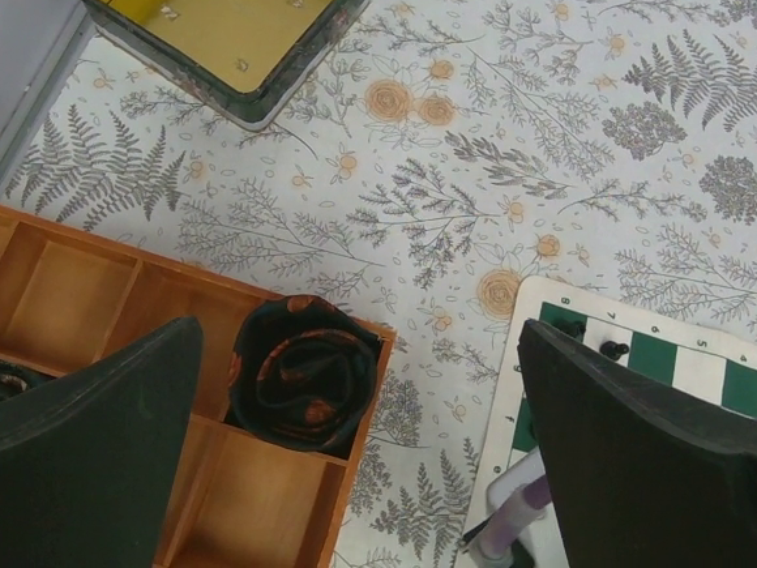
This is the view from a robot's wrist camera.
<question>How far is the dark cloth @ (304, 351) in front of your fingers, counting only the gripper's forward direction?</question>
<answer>~9.9 centimeters</answer>
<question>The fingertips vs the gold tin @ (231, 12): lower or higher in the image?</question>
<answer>lower</answer>
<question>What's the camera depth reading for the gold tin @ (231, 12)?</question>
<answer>~46.9 centimeters</answer>
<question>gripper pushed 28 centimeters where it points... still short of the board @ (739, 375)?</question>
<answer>no</answer>
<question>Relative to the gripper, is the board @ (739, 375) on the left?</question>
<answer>no</answer>
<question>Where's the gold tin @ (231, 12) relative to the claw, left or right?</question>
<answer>left</answer>
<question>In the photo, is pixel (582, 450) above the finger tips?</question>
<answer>no</answer>
